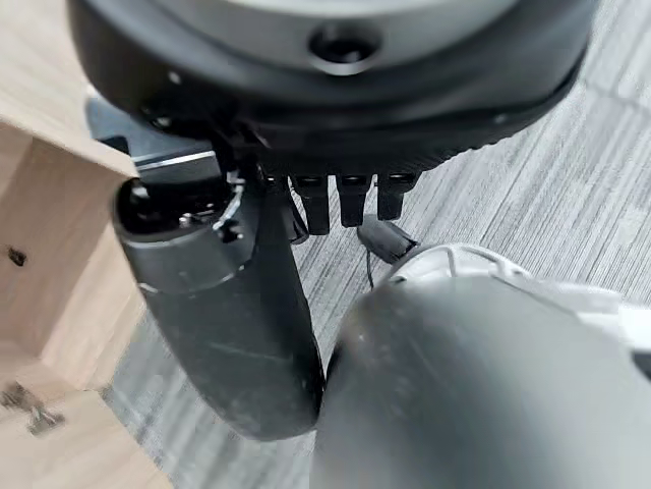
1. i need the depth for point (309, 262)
23.3 in
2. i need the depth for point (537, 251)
22.1 in
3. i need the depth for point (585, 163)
22.3 in
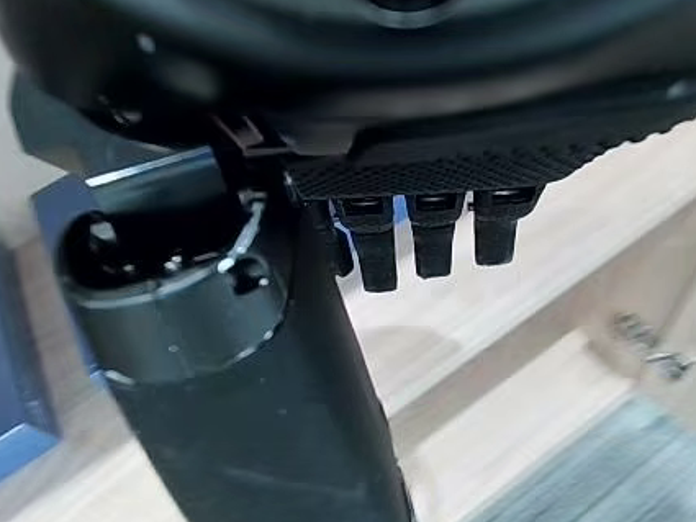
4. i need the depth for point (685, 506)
21.3 in
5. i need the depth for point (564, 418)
22.6 in
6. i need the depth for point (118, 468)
11.4 in
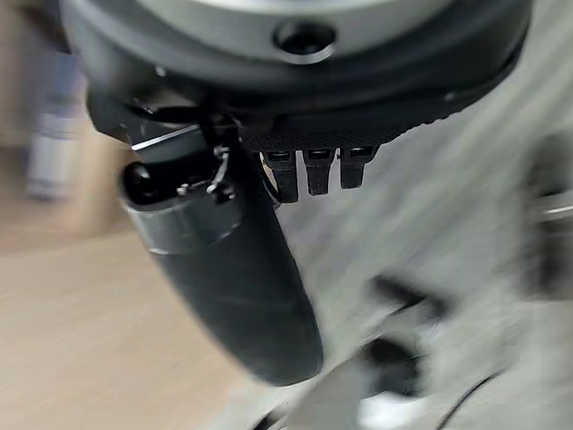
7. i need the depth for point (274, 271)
2.6 in
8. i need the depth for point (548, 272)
19.1 in
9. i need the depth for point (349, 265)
26.6 in
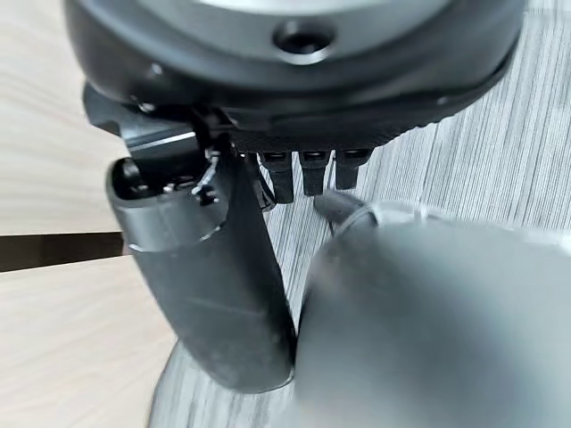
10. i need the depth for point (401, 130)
2.6 in
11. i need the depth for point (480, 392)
2.0 in
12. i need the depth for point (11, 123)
11.2 in
